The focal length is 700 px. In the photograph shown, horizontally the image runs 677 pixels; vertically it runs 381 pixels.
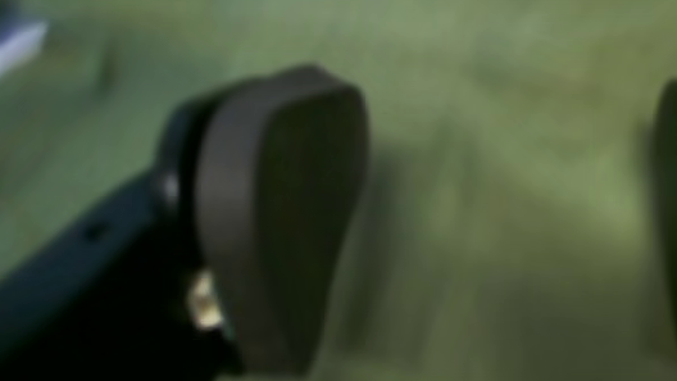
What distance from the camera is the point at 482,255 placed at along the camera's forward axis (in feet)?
0.509

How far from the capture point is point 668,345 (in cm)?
13.7

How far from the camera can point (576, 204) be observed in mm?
147

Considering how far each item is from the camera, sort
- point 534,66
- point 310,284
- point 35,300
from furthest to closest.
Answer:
point 534,66
point 310,284
point 35,300

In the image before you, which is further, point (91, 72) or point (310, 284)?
point (91, 72)

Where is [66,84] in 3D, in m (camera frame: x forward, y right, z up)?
(0.208, -0.071, 0.029)

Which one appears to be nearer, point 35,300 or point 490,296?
point 35,300

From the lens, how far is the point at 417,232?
163 millimetres

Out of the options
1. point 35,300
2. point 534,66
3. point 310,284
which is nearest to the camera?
point 35,300

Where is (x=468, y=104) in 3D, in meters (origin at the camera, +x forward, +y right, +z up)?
(0.159, 0.030, 0.020)

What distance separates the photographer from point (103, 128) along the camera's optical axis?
20.6 centimetres

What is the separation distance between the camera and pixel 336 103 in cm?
10.4

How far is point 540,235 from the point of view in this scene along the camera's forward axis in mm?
150

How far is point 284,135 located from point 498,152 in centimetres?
7.7

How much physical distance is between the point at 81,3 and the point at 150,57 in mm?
28

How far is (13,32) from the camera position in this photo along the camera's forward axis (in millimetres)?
222

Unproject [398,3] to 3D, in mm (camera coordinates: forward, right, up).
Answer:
(168, 15, 45)

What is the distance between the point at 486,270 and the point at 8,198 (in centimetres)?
14.0

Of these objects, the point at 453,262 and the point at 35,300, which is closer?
the point at 35,300

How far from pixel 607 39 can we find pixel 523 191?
38 mm

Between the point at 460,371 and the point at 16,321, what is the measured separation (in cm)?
10.6

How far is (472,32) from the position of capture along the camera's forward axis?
0.522 feet
